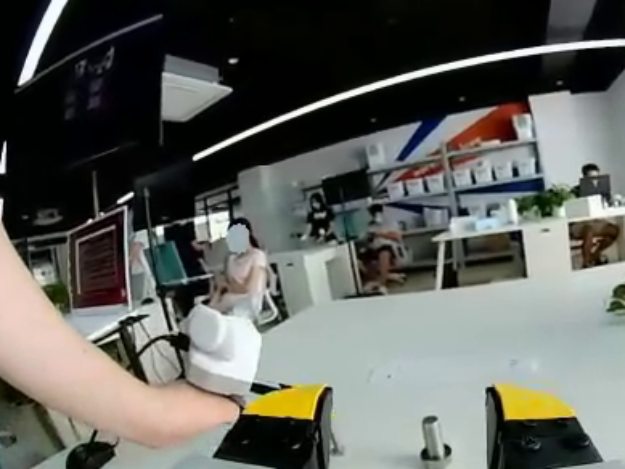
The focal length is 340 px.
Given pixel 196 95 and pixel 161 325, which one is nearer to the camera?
pixel 161 325

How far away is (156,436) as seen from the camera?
24.9 centimetres

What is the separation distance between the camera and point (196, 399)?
27.7 centimetres

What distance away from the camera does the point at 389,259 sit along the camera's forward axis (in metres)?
4.378

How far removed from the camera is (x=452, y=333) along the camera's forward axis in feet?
2.184

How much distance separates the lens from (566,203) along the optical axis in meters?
2.248

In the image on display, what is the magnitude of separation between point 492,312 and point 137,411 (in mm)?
761

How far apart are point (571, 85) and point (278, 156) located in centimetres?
472.0

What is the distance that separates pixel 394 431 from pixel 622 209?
2808mm

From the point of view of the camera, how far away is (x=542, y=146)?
364.8 centimetres

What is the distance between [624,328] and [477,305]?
41.9 cm

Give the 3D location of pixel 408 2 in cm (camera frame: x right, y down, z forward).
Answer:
(78.1, -224.7, 260.9)

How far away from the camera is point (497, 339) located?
1.852ft

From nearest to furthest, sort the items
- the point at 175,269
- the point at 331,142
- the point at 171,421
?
the point at 171,421
the point at 175,269
the point at 331,142

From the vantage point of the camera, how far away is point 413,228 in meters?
4.588

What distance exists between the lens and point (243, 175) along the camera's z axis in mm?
5677

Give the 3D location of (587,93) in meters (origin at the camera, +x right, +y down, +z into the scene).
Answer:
(3.700, -2.065, 3.279)

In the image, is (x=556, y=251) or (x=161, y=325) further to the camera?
(x=556, y=251)

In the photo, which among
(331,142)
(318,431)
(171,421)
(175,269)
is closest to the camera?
(318,431)

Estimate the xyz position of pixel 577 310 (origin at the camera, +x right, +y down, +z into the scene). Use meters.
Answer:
(0.555, 0.169, 0.547)

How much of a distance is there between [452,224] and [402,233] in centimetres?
169.2

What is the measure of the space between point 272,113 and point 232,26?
6.615 ft

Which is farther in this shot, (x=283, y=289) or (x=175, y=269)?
(x=283, y=289)
